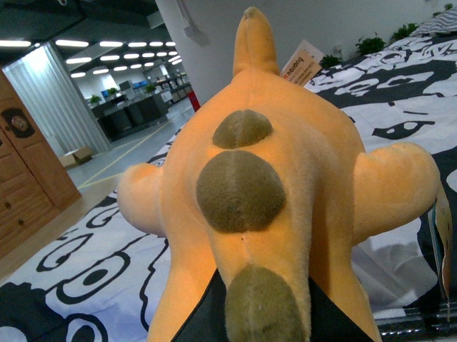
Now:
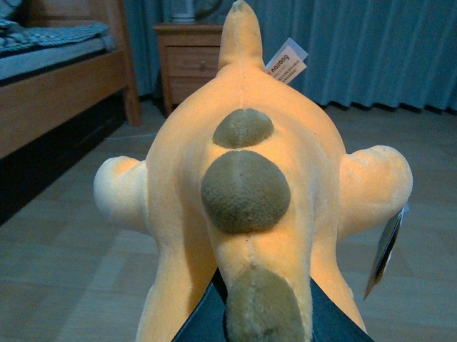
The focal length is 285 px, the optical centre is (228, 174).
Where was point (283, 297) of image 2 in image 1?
on the gripper
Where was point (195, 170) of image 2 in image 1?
moved
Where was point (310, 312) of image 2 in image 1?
on the gripper
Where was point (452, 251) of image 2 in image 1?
out of view
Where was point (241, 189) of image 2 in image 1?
moved
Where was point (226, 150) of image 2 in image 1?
moved
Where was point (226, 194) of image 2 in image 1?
moved
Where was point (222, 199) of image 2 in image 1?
moved
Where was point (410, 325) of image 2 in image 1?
out of view
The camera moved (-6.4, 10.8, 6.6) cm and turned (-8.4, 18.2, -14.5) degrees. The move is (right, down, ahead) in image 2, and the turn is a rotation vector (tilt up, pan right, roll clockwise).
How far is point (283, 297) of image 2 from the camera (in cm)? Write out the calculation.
In image 1: it moves with the camera, so can't triangulate
Depth by eye: about 6.0 cm
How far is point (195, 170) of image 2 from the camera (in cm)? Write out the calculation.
In image 1: it moved, so can't triangulate
Depth by eye: about 8.9 cm
